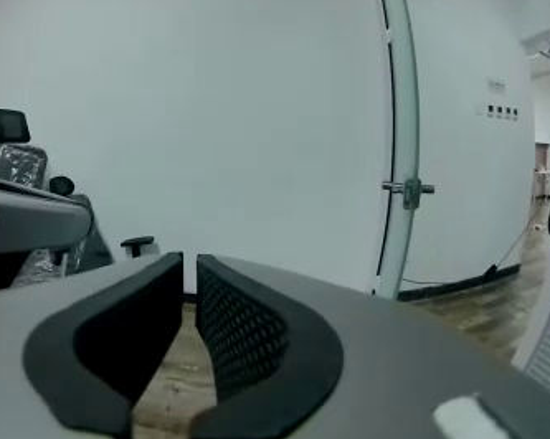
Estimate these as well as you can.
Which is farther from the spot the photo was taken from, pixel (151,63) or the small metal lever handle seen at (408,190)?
pixel (151,63)
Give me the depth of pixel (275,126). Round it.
1.3 m
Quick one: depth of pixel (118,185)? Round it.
1.3 m
